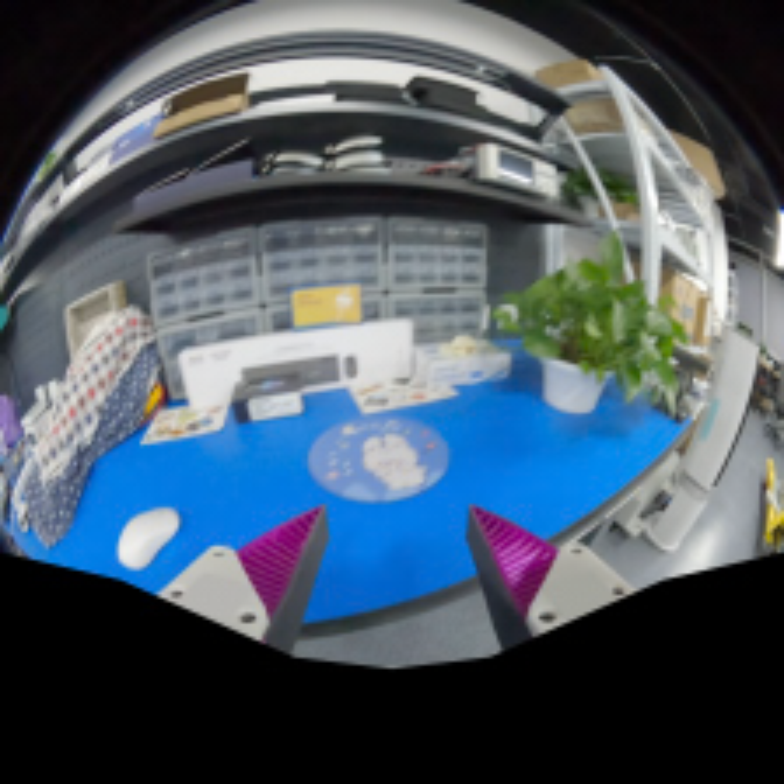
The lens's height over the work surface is 29.0 cm.
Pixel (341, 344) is 10.3 cm above the work surface.
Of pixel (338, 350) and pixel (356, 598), pixel (338, 350) is higher.
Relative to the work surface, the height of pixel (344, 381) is 1.8 cm.
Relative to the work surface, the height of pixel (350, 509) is 0.0 cm.
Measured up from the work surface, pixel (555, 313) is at 19.3 cm.
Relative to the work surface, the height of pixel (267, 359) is 9.2 cm.
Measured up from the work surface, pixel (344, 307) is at 18.3 cm.
